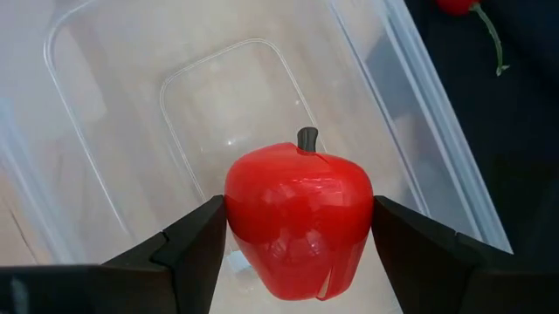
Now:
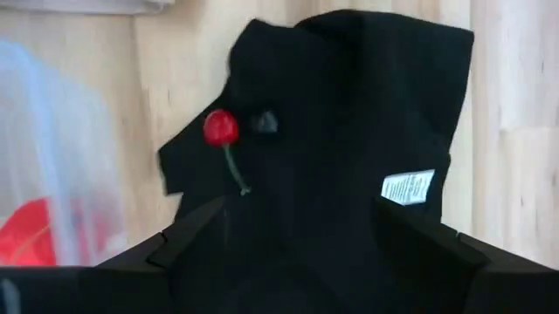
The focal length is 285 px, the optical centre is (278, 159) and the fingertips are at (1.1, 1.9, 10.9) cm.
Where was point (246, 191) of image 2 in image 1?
[504, 69]
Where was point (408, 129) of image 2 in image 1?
out of view
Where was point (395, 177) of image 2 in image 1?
out of view
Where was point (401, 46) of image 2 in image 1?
out of view
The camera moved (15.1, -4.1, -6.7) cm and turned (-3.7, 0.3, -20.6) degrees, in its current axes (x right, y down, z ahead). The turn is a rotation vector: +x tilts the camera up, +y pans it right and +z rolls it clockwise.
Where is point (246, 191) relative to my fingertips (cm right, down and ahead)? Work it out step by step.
Same point in image 1: (504, 69)
Lens distortion: small
Corrected for the turn = (504, 69) rotated by (3.7, -0.3, 20.6) degrees = (525, 136)
Disparity in x = 525 − 246 = 279 px
Pixels from centre = 525 − 278 = 247 px
Depth = (focal length × move right − pixels from centre × move ahead) / disparity = (285 × 15.1 − 247 × (-6.7)) / 279 = (4303.5 − (-1654.9)) / 279 = 5958.4 / 279 = 21.4 cm
Right of the camera = (x − centre x) × depth / focal length = (246 − 278) × 21.4 / 285 = -2.4 cm
Down from the camera = (y − centre y) × depth / focal length = (191 − 159) × 21.4 / 285 = 2.4 cm
From the fingertips = (right, down, depth) − fingertips = (-2.4, 2.4, 21.4) − (1.1, 1.9, 10.9) = (-3.5, 0.5, 10.5) cm
If I closed now, would that point be between the fingertips? no
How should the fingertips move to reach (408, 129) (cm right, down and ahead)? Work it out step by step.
Same point in image 1: out of view, so can't triangulate
Depth by eye ≈ 19.8 cm
Right of the camera = (x − centre x) × depth / focal length = (408 − 278) × 19.8 / 285 = 9.0 cm
Down from the camera = (y − centre y) × depth / focal length = (129 − 159) × 19.8 / 285 = -2.1 cm
From the fingertips = (right, down, depth) − fingertips = (9.0, -2.1, 19.8) − (1.1, 1.9, 10.9) = (7.9, -4.0, 8.9) cm
If I closed now, would that point be between the fingertips? no
